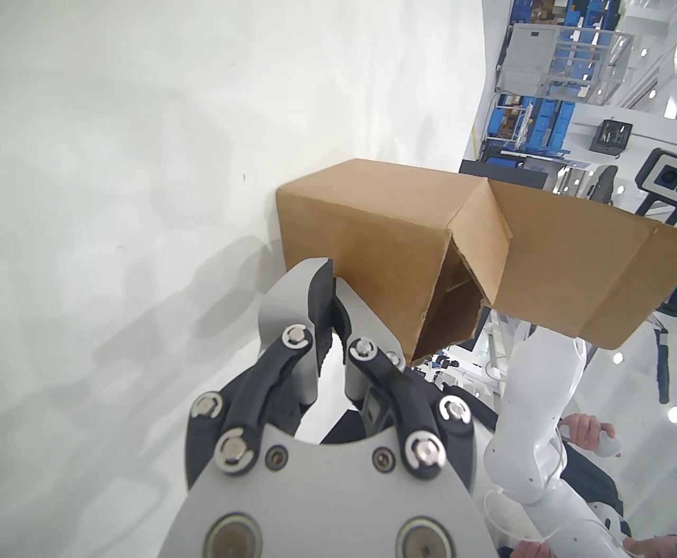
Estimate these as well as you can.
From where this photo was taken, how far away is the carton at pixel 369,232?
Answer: 104 millimeters
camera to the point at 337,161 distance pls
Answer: 156 millimeters
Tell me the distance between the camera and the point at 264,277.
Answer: 131 millimeters
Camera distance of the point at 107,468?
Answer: 88 millimeters
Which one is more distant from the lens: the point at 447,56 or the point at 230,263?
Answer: the point at 447,56
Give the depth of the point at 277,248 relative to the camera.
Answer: 132 millimeters
